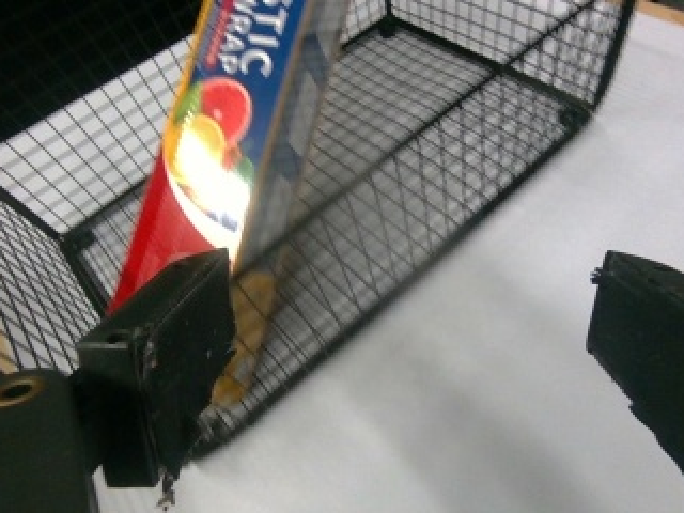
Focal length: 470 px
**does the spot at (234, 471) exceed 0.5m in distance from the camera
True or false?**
false

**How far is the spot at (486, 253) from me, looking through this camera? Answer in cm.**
About 26.1cm from the camera.

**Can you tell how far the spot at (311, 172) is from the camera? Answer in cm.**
Approximately 32.0cm.

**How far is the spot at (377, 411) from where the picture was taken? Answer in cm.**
I'd say 22.7cm.

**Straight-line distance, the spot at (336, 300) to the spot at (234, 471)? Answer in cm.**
About 10.0cm apart.

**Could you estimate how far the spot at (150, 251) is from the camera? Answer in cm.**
20.5cm or so.

